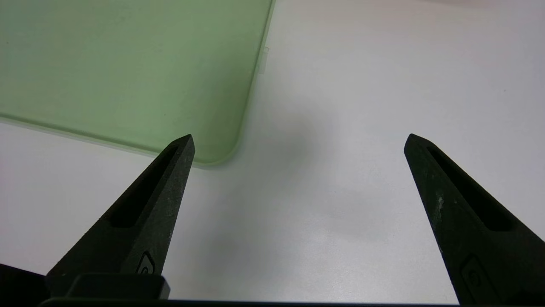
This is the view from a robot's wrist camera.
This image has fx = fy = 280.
Estimate the real-world distance between the point at (361, 153) and the point at (229, 48). A rough figure will do. Don't use digits.

one hundred seventy-nine millimetres

How far away from the viewer does the point at (254, 124) sit? A rough figure will do. Don't use digits.

two hundred eighty-eight millimetres

Is the point at (358, 248) less than 100 millimetres out from the lens?

no

the depth at the point at (431, 88)? A rough figure will do. Don't use digits.

two hundred eighty-five millimetres

Please identify which of the point at (84, 268) and the point at (313, 33) is nearest the camera.

the point at (84, 268)

Estimate depth: the point at (361, 153). A rough figure will do. Don't use digits.

two hundred seventy-nine millimetres

What's the depth to the point at (229, 48)? A rough figure will do. Don't use digits.

three hundred millimetres

The point at (313, 33) from the point at (358, 248), distance? A rough figure will do. Don't use digits.

two hundred twenty-nine millimetres

